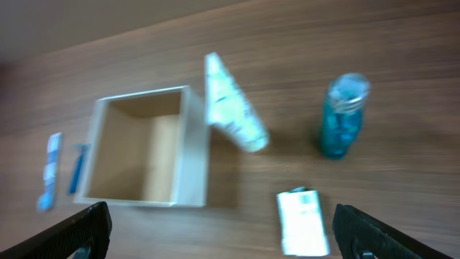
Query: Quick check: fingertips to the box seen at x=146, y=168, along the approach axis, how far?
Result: Around 12.8 in
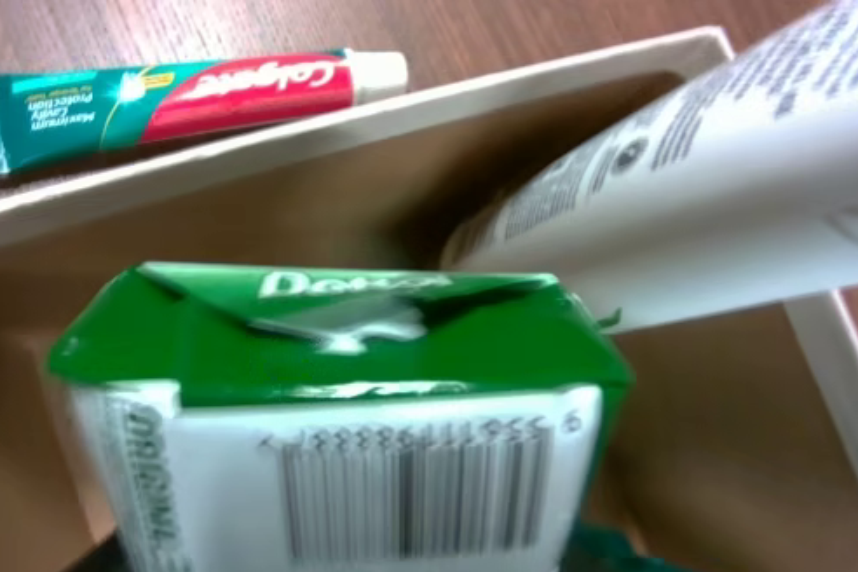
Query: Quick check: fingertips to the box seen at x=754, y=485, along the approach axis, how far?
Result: Around 2.2 in
